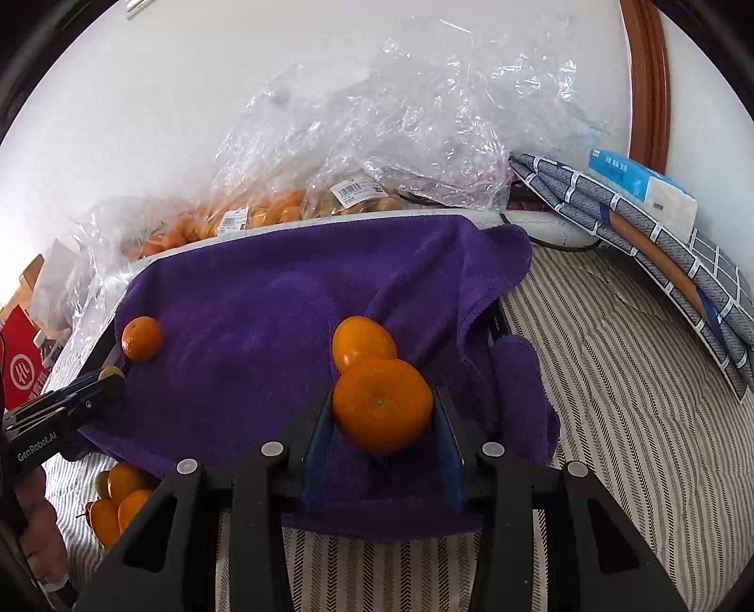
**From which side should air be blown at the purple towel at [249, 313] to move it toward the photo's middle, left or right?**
left

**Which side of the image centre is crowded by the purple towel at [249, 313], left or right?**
left

